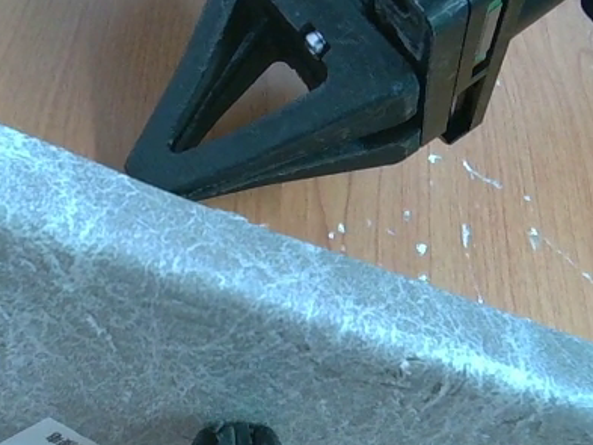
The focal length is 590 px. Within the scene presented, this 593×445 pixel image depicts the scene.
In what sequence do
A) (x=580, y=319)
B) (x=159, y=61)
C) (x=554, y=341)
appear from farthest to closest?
(x=580, y=319) → (x=159, y=61) → (x=554, y=341)

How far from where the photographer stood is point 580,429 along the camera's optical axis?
9.6cm

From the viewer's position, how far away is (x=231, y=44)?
166 millimetres

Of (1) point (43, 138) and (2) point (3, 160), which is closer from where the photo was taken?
(2) point (3, 160)

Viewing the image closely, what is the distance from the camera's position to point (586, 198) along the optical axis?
0.29 metres

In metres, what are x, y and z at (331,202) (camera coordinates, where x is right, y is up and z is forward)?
(0.012, 0.007, 0.210)

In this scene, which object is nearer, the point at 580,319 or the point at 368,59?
the point at 368,59

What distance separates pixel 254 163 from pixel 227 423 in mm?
80

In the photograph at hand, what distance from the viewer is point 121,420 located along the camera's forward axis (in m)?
0.09

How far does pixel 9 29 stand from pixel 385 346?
16.1 centimetres

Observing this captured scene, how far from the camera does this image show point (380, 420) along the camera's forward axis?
0.09 metres

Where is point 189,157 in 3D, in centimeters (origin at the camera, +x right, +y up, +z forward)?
(-2.9, 1.8, 16.0)

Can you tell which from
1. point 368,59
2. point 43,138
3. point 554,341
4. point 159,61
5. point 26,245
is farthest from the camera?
point 159,61

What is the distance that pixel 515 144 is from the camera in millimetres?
280

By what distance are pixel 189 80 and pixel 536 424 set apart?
119 mm

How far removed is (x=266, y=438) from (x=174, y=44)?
161 mm

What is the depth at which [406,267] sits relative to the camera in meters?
0.21

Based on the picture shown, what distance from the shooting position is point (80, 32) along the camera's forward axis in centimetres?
19.2

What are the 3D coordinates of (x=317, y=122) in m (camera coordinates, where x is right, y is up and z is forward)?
(0.005, 0.024, 0.147)

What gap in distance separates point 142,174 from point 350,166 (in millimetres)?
60

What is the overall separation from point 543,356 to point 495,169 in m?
0.18

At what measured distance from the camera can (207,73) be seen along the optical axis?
0.533ft

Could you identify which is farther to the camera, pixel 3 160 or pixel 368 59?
pixel 368 59
